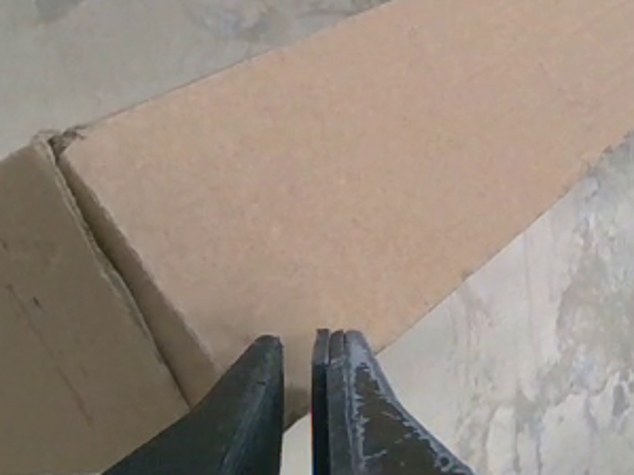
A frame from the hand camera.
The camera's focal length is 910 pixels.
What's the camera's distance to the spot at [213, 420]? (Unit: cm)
It's roughly 10.9 cm from the lens.
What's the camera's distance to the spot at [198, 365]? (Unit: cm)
It's roughly 14.6 cm from the lens.
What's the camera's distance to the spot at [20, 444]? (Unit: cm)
It's roughly 19.9 cm from the lens.
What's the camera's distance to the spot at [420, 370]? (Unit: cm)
It's roughly 44.9 cm from the lens.
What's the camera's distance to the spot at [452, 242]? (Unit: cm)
It's roughly 18.4 cm from the lens.
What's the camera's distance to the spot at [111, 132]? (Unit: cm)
It's roughly 14.8 cm from the lens.
